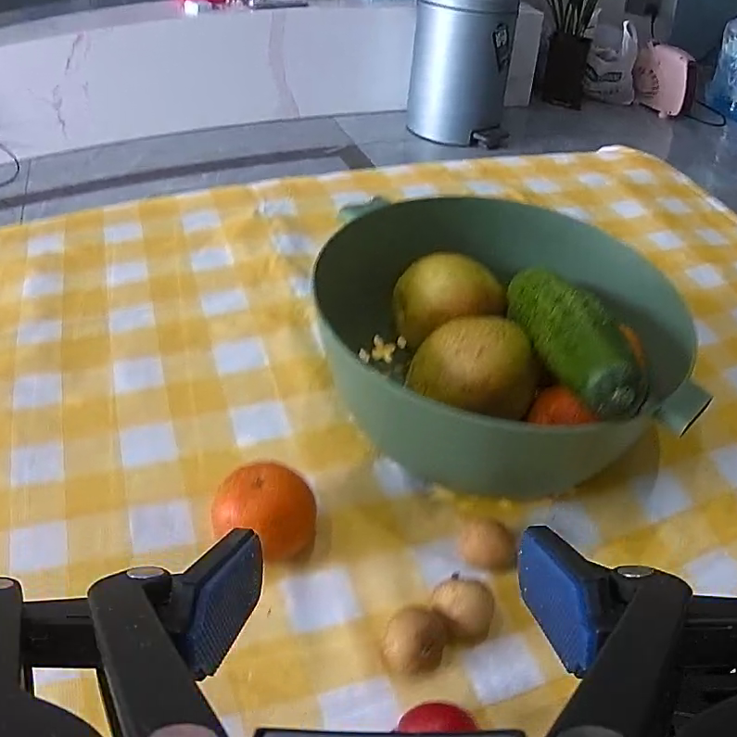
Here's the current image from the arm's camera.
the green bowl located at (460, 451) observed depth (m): 0.291
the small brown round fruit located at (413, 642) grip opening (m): 0.025
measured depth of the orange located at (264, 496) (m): 0.289
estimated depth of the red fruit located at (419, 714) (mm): 238
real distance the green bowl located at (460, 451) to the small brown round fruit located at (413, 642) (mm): 83
